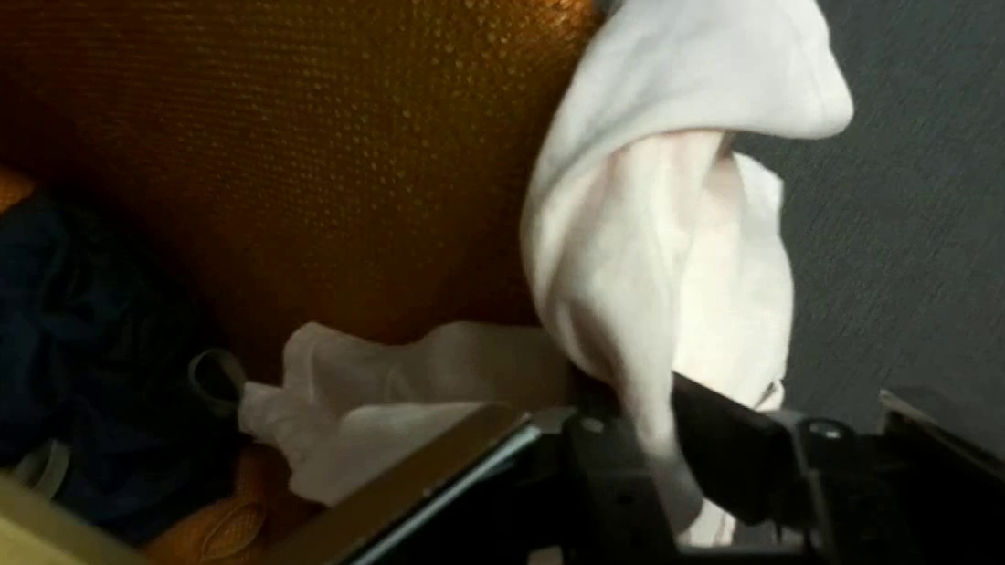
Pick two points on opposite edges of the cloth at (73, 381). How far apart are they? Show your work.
Physical size ≈ 14.4 cm
Edges: (31, 453), (147, 257)
Apparent size = sqrt((147 - 31)^2 + (453 - 257)^2) = 228 px
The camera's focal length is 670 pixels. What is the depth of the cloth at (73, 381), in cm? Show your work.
Distance = focal length * physical size / apparent size = 670 * 14.4 / 228 = 42.3 cm
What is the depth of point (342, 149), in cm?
26.6
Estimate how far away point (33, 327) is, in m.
0.429
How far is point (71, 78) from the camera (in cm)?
33.0
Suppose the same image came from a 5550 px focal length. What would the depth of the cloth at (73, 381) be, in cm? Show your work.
Distance = focal length * physical size / apparent size = 5550 * 14.4 / 228 = 350.5 cm
